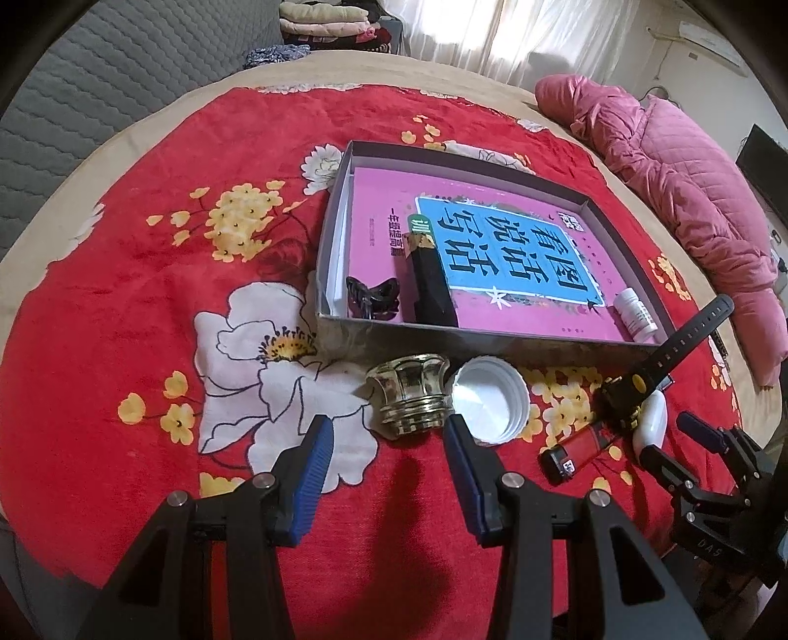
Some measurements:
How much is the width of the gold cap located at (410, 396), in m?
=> Probably around 0.037 m.
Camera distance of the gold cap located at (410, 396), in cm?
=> The camera is 13.5 cm from the gold cap located at (410, 396).
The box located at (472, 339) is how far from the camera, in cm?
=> About 14.9 cm from the camera.
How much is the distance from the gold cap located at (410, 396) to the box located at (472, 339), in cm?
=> Looks like 4.4 cm.
